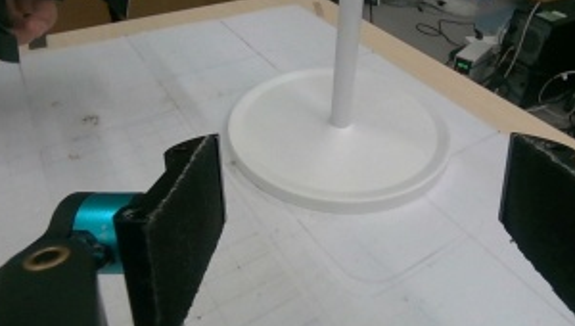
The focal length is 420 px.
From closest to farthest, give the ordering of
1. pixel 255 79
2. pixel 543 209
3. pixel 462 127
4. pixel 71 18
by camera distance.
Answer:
pixel 543 209
pixel 462 127
pixel 255 79
pixel 71 18

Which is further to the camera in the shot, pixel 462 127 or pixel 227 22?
pixel 227 22

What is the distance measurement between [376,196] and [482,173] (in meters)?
0.11

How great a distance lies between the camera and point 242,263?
0.28 metres

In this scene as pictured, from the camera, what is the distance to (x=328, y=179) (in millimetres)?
331

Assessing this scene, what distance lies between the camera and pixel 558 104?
154.2 cm

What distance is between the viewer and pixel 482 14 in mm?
2271

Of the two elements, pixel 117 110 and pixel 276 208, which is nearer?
pixel 276 208

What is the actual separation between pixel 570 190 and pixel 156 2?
190.4 centimetres

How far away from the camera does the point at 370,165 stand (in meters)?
0.34

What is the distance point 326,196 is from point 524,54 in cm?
147.5

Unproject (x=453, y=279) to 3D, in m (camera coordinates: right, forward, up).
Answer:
(0.110, 0.271, -0.077)

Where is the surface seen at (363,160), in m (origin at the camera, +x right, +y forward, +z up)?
(0.064, 0.348, 0.003)

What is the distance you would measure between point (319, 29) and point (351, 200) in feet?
1.12

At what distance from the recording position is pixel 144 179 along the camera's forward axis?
1.145 ft

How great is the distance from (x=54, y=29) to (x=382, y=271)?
6.015ft

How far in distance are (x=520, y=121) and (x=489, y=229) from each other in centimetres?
17.6

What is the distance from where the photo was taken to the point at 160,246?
0.07 meters

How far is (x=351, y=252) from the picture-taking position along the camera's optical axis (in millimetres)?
290

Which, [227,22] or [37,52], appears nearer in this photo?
[37,52]

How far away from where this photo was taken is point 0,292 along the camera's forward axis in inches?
2.27

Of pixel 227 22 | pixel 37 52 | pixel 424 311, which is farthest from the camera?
pixel 227 22

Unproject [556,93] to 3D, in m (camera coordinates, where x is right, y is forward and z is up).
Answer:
(1.042, 1.518, 0.270)
